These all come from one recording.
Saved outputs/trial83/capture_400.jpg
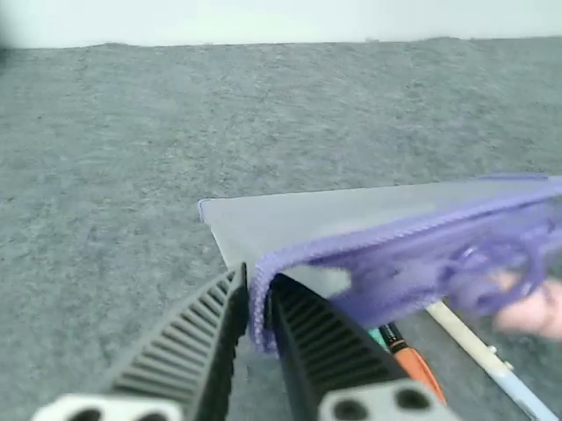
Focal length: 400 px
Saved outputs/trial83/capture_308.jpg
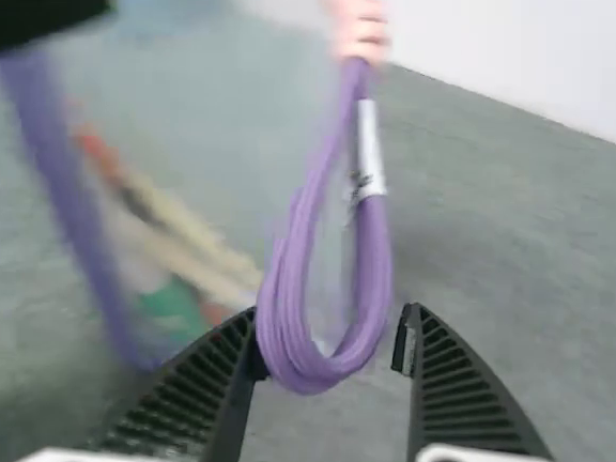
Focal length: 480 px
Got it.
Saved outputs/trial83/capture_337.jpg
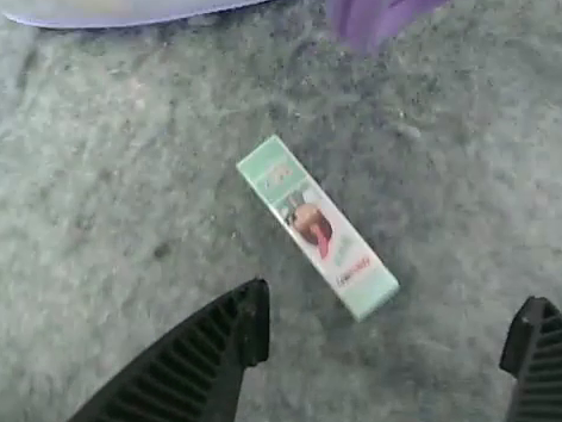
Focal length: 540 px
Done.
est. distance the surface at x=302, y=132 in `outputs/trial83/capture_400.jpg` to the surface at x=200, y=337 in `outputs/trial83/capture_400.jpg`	322 mm
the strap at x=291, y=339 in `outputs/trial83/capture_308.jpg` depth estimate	103 mm
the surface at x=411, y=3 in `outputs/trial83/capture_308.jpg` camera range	468 mm
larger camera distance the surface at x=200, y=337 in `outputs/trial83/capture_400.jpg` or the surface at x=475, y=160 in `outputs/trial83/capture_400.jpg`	The surface at x=475, y=160 in `outputs/trial83/capture_400.jpg`
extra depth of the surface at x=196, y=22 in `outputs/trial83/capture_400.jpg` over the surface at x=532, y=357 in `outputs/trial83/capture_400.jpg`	188 mm
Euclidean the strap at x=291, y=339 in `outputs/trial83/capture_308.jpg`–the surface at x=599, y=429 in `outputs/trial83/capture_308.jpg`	239 mm
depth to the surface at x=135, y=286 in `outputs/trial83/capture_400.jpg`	277 mm
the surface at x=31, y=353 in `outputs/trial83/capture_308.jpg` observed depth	280 mm
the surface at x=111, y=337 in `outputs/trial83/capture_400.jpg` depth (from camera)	254 mm
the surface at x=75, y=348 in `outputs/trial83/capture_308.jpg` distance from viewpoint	282 mm
